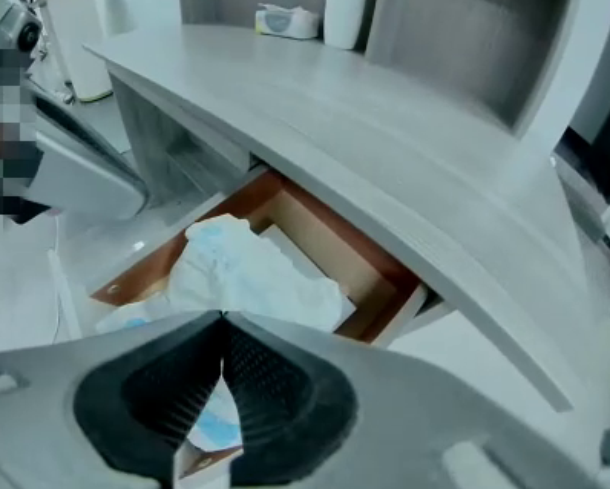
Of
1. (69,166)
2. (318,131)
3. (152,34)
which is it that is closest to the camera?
(69,166)

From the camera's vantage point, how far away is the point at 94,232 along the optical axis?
75.3 cm

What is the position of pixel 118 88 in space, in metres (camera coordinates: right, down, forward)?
(-0.511, -0.449, 0.421)

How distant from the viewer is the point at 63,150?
0.05 meters

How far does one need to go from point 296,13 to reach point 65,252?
1.21 m

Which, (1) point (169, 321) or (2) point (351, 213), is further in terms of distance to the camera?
(2) point (351, 213)

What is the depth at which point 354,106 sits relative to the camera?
0.19 meters

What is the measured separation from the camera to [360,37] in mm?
367

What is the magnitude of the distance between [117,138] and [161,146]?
0.921 ft

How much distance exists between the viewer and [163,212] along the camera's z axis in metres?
0.89

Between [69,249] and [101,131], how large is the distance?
592 millimetres

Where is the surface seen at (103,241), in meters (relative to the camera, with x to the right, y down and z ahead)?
(-0.847, 0.020, 0.751)

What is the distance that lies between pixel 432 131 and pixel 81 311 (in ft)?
1.14

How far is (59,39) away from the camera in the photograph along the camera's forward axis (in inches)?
18.70

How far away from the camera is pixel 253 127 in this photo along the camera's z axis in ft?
0.46

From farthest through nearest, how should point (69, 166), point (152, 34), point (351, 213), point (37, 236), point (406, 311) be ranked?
point (37, 236) > point (152, 34) > point (406, 311) > point (351, 213) > point (69, 166)

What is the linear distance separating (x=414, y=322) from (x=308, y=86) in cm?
23.1

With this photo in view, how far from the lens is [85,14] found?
49.5cm

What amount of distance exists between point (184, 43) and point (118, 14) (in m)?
1.56

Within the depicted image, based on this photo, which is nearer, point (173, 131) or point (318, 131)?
point (318, 131)

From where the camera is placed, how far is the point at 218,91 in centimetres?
16.8

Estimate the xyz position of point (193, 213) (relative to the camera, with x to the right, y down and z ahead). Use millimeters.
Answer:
(-104, -27, 200)

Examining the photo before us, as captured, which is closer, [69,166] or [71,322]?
[69,166]
